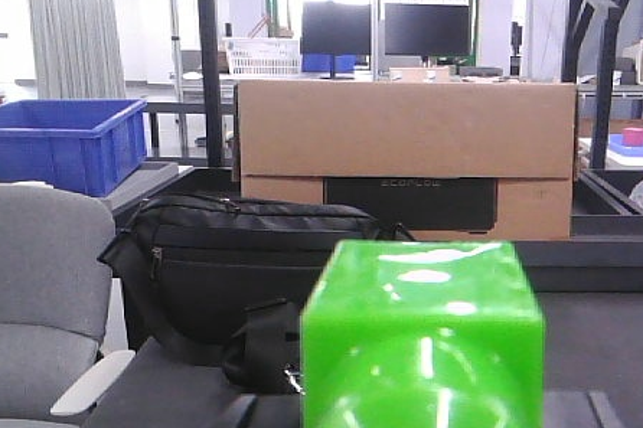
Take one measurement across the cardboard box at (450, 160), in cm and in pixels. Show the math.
Real span ~ 45.0 cm
Edges: (242, 158), (573, 162)
Span in pixels = sqrt((573 - 242)**2 + (162 - 158)**2) = 331 px
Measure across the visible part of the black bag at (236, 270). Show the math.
Real span ~ 22.1 cm
Edges: (173, 353), (290, 201)
Span in pixels = sqrt((290 - 173)**2 + (353 - 201)**2) = 192 px
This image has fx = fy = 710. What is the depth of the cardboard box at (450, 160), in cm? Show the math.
Depth = focal length * real span / span in pixels = 710 * 45.0 / 331 = 96.5 cm
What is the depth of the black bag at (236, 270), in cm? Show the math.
Depth = focal length * real span / span in pixels = 710 * 22.1 / 192 = 81.7 cm
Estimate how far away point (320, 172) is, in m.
0.960
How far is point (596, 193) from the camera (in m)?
1.730
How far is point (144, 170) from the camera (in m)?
1.828
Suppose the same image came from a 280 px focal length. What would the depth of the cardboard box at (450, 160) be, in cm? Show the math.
Depth = focal length * real span / span in pixels = 280 * 45.0 / 331 = 38.1 cm
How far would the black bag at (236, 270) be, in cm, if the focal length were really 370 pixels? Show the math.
Depth = focal length * real span / span in pixels = 370 * 22.1 / 192 = 42.6 cm
